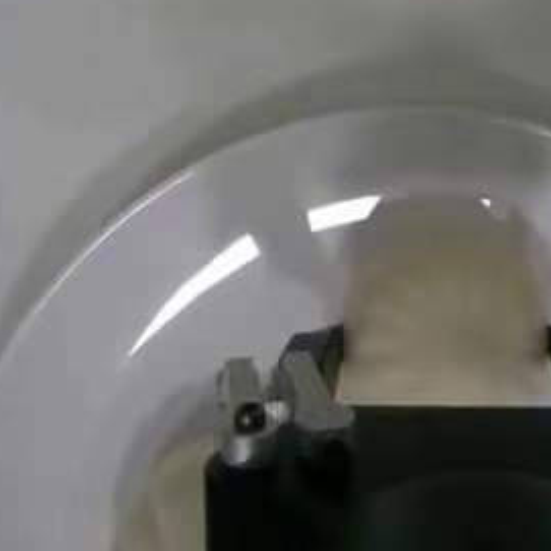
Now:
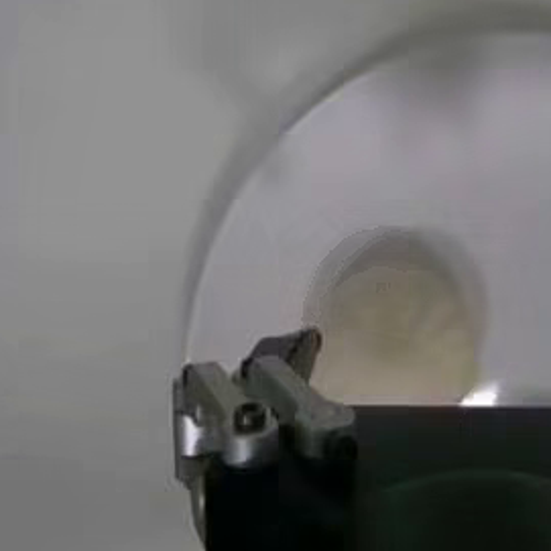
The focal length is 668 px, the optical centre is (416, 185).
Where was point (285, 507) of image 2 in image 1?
on the gripper
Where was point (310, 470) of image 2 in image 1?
on the gripper
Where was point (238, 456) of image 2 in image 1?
on the gripper
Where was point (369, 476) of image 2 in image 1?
on the gripper
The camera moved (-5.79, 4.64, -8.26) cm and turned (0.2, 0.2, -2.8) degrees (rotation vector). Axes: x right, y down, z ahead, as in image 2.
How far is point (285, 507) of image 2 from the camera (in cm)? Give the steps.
Match in image 1: it moves with the camera, so can't triangulate
Depth by eye: about 13.0 cm
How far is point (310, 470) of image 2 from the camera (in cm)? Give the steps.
Match in image 1: it moves with the camera, so can't triangulate
Depth by eye: about 14.2 cm
